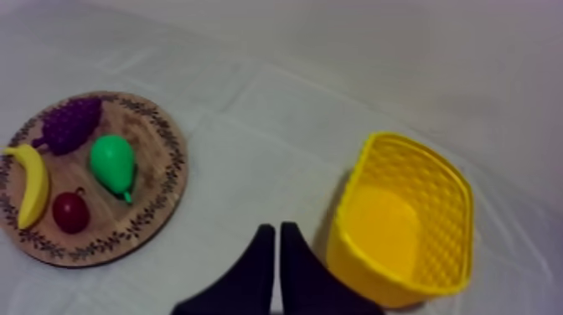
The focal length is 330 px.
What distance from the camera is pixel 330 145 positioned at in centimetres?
54.9

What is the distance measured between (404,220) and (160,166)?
372mm

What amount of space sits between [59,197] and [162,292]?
0.17 meters

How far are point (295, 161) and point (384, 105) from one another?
0.25m

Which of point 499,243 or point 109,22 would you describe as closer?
point 499,243

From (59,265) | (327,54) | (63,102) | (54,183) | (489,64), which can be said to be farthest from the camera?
(327,54)

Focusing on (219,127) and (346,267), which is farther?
(219,127)

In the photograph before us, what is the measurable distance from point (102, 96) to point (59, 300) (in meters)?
0.34

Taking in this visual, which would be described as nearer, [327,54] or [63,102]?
[63,102]

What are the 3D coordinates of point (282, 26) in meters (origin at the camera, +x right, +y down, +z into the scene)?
(-0.016, -0.261, 0.608)

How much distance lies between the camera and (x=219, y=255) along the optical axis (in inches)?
14.98

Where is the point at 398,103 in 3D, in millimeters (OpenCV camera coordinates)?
(216, -110, 624)

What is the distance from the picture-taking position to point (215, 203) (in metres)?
0.42

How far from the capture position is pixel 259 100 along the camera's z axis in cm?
57.9

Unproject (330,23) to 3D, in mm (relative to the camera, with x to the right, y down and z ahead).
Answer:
(74, -252, 572)

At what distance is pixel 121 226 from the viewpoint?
1.178 feet

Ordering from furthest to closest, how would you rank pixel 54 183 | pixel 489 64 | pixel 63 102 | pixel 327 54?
pixel 327 54 → pixel 489 64 → pixel 63 102 → pixel 54 183

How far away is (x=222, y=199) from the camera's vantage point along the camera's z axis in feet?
1.42

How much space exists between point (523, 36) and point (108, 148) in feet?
2.22

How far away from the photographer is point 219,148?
0.49 meters

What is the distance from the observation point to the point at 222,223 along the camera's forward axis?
0.41 metres

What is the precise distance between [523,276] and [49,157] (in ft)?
2.72

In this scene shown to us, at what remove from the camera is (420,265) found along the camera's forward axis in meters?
0.42
